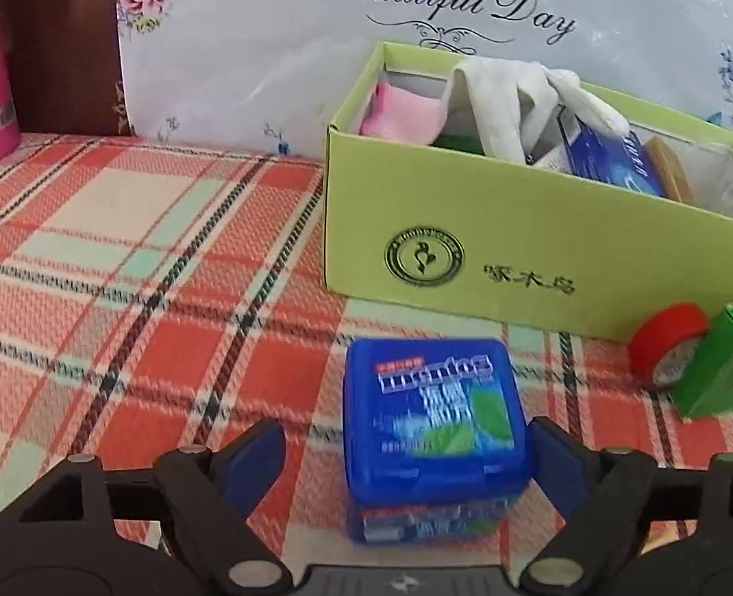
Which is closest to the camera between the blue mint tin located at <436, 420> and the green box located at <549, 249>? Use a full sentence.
Of the two, the blue mint tin located at <436, 420> and the green box located at <549, 249>, the one nearest the camera is the blue mint tin.

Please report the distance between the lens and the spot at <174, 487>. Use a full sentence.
Relative to the camera, the spot at <174, 487> sits at a depth of 8.5 cm.

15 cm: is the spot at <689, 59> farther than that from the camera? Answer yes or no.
yes

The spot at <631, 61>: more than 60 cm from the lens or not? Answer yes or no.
no

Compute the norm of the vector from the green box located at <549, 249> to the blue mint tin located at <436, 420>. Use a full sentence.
The direct distance between the green box located at <549, 249> and the blue mint tin located at <436, 420> works out to 12.0 cm.

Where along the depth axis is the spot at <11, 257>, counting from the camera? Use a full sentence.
Looking through the camera, the spot at <11, 257> is about 24.9 cm away.

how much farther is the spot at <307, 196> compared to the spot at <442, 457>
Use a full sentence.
The depth offset of the spot at <307, 196> relative to the spot at <442, 457> is 19.6 cm.

